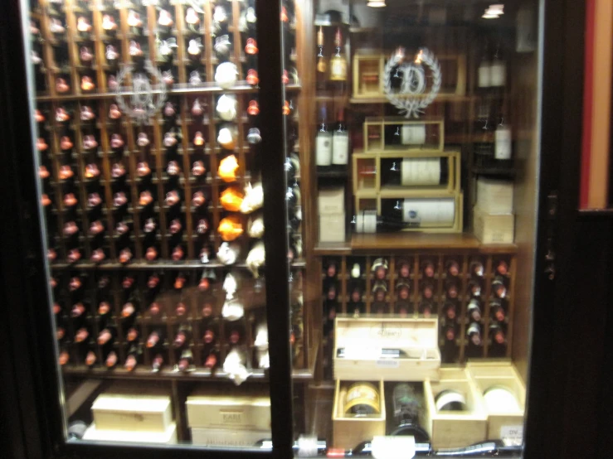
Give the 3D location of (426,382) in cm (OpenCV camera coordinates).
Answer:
(45, 57, 199)

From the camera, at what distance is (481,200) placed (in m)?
2.03

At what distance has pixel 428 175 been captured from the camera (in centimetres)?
203

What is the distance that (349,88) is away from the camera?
79.2 inches

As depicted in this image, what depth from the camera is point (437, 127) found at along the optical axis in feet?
6.57

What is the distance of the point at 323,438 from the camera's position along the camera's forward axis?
1.89 meters

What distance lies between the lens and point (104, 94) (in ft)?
6.03

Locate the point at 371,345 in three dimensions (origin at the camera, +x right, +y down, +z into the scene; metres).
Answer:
(0.25, 0.45, 2.07)

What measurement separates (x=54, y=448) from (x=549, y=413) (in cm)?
159

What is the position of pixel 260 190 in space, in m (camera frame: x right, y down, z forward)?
(-0.16, -0.13, 1.82)

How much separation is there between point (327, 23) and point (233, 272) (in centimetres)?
99

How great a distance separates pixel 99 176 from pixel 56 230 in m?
0.25

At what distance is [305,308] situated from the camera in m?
1.98

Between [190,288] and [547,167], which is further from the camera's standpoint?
[190,288]

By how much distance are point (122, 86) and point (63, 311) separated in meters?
0.84

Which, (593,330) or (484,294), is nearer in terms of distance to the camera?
(593,330)

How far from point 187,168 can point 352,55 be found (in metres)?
0.75

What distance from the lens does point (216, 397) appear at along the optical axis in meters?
1.99

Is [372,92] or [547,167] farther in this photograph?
[372,92]

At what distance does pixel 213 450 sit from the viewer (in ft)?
5.62

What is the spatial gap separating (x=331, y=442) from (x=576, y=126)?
1.30 meters
